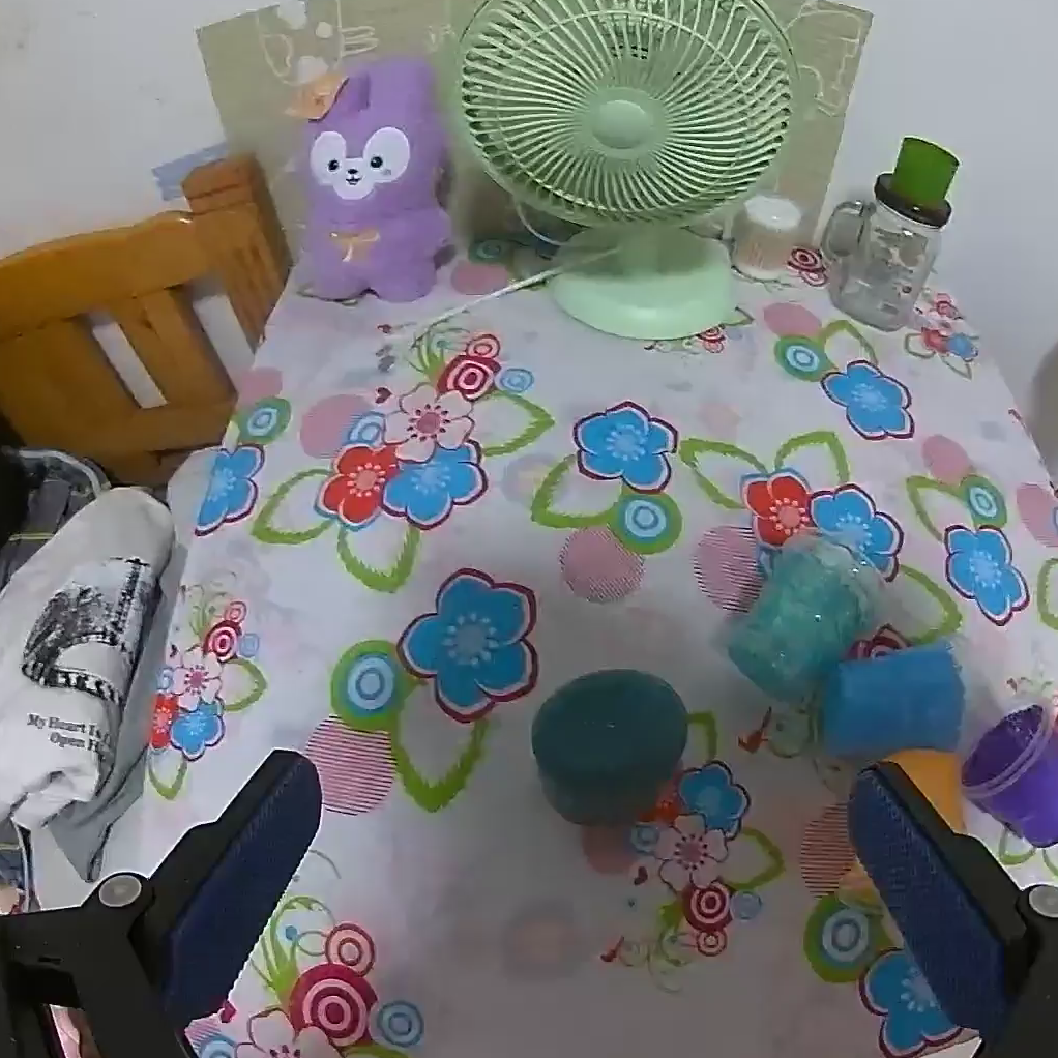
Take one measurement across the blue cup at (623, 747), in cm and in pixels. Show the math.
True span ~ 6.1 cm
Endpoints: (532, 747), (684, 747)
Apparent span = 684 - 532 = 152 px
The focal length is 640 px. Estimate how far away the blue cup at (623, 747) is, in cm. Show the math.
Distance from the camera = focal length * true span / apparent span = 640 * 6.1 / 152 = 25.7 cm
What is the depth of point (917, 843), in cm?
8.2
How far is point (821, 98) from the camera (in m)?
0.44
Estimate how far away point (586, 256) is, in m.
0.52
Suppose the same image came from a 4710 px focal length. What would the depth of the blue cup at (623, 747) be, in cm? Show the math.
Distance from the camera = focal length * true span / apparent span = 4710 * 6.1 / 152 = 189.0 cm
